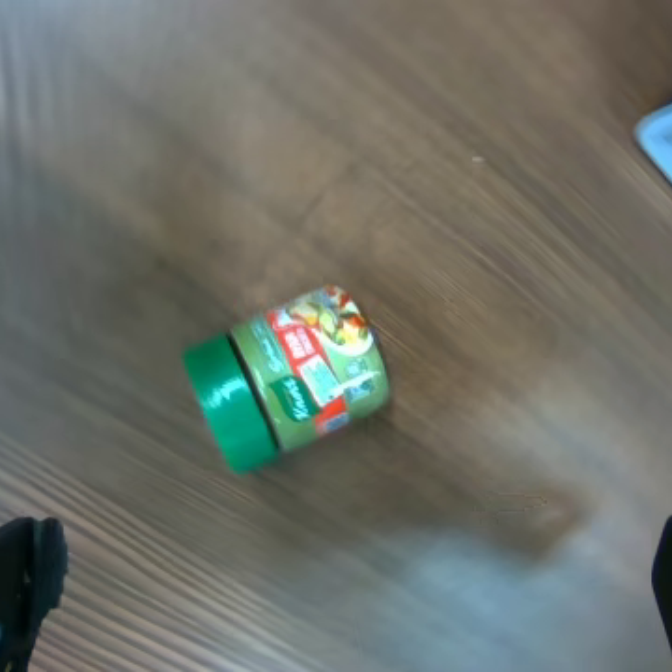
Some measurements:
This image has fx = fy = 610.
depth of the jar
(Unit: centimeters)

26.5 centimeters

How wide do my fingers need to spread to hold the jar (centimeters)?

8.1 centimeters

